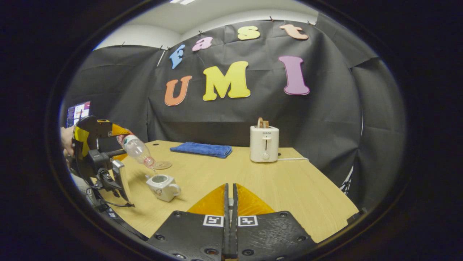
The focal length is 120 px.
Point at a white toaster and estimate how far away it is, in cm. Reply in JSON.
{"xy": [264, 143], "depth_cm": 46.4}
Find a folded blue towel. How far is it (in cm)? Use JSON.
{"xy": [202, 149], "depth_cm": 62.5}
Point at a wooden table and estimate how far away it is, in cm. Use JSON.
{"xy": [289, 192], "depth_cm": 24.5}
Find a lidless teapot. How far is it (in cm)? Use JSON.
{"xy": [161, 185], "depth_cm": 19.0}
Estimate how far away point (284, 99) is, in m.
0.593
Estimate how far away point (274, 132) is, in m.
0.452
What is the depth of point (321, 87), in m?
0.487
